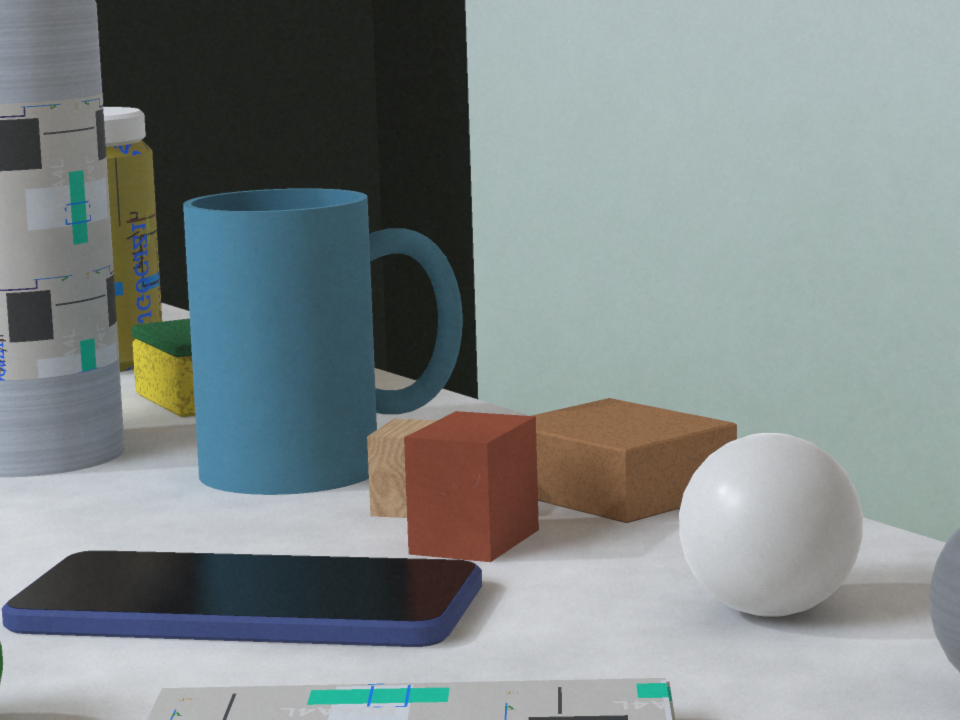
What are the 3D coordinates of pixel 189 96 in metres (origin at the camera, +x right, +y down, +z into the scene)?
(-0.418, -0.379, 3.272)

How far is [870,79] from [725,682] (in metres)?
0.658

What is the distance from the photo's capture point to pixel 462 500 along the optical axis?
77.5 centimetres

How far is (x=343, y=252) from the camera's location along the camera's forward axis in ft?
2.853

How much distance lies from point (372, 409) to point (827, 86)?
47.6cm

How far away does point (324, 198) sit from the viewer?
3.010 feet

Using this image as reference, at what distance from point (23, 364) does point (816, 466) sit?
0.361 meters

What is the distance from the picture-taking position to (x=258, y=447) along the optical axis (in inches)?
34.36

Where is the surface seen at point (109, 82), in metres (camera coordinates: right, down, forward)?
(-0.522, -0.391, 3.204)

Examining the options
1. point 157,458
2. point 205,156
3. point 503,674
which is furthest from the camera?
point 205,156

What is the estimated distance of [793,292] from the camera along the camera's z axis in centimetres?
132.1

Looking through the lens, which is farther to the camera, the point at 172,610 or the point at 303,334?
the point at 303,334

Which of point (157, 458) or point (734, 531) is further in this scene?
point (157, 458)

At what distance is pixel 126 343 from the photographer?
111.7cm

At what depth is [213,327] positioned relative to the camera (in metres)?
0.872

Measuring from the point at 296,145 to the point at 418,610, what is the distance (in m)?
2.720

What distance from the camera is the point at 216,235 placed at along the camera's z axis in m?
0.862
